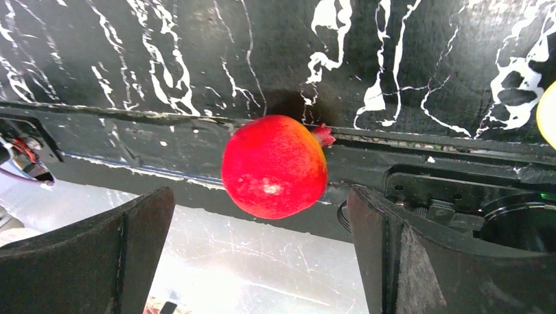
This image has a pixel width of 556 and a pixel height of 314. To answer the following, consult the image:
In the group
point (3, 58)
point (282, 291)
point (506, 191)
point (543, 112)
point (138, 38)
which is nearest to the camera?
point (543, 112)

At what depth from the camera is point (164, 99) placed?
0.26m

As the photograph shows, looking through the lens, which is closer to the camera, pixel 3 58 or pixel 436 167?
pixel 436 167

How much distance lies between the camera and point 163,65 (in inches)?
9.37

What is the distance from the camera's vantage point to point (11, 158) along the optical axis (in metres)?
0.41

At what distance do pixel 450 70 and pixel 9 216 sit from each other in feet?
2.91

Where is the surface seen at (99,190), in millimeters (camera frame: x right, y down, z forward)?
(-256, 49, 423)

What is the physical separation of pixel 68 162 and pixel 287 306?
0.38 metres

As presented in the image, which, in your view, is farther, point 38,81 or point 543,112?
point 38,81

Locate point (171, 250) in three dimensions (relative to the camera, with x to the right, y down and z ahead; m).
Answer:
(-0.171, 0.150, 0.473)

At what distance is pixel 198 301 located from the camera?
593 mm

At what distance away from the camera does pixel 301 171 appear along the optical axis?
0.19 m

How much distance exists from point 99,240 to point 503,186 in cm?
23.5

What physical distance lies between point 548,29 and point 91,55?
1.036 feet

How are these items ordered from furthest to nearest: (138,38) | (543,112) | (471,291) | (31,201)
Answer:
1. (31,201)
2. (138,38)
3. (543,112)
4. (471,291)

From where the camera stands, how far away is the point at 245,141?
0.19 metres

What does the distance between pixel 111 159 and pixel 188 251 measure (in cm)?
18.2

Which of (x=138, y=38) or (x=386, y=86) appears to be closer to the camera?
(x=386, y=86)

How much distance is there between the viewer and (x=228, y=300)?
531 mm

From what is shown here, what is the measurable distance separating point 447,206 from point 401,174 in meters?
0.04

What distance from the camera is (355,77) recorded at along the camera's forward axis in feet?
0.63

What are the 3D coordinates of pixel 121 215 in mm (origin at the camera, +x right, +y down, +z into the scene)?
(-54, 20, 102)

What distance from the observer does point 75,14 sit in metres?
0.23
